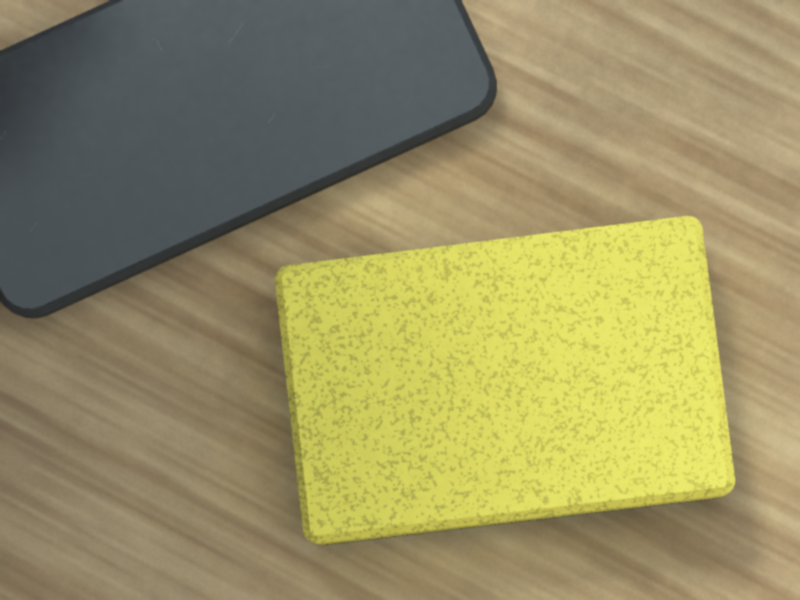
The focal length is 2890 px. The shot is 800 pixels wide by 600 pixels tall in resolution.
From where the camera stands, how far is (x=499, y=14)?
768mm

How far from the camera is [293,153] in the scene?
75.8 centimetres

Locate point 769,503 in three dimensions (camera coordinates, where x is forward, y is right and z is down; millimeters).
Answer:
(750, 96, 53)

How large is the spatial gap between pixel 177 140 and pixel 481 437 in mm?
114

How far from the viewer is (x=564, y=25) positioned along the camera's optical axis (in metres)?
0.766

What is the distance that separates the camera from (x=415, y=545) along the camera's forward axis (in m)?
0.754

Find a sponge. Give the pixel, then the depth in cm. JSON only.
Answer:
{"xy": [504, 381], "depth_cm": 73.2}

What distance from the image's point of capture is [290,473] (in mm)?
758

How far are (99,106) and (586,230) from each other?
0.134 m

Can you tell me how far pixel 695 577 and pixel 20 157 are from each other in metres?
0.208

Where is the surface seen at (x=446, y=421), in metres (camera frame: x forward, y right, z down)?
(0.731, 0.012, 0.031)

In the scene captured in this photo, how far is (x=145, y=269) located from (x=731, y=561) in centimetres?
17.1

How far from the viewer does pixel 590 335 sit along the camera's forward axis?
732mm

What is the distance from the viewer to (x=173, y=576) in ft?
2.483

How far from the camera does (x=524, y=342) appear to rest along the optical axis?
28.83 inches
